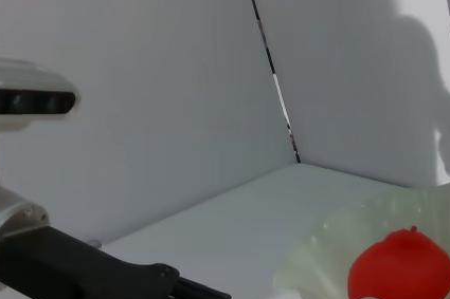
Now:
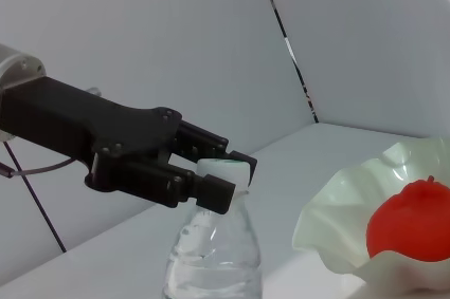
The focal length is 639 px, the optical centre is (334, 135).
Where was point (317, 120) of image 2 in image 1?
[299, 160]
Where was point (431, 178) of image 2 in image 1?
[414, 228]
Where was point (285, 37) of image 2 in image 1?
[273, 74]
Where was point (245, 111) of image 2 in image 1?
[230, 147]
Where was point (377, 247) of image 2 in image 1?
[358, 293]
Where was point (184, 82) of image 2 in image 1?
[173, 115]
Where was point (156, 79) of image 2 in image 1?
[145, 110]
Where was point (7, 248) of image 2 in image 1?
out of view
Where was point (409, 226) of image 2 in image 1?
[391, 275]
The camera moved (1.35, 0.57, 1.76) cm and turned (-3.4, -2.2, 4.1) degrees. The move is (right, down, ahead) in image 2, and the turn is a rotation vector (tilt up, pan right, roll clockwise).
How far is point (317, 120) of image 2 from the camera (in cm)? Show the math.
Same point in image 1: (299, 160)
Lens distortion: small
With the camera's turn undone = (299, 160) rotated by (3.4, 2.2, -4.1) degrees = (324, 124)
Shift in x = 324 − 317 = 7 px, too small to triangulate
Estimated depth ≈ 100.9 cm
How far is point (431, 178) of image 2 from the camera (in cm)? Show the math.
Same point in image 1: (414, 228)
Lens distortion: small
With the camera's turn undone = (414, 228) rotated by (3.4, 2.2, -4.1) degrees = (444, 183)
Shift in x = 444 − 431 = 13 px
Pixels from centre = 444 − 334 = 110 px
Depth = (focal length × move right − pixels from centre × move ahead) ÷ shift = (639 × 1.35 − 110 × 1.76) ÷ 13 = (862.65 − 193.6) ÷ 13 = 669.05 ÷ 13 = 51.5 cm
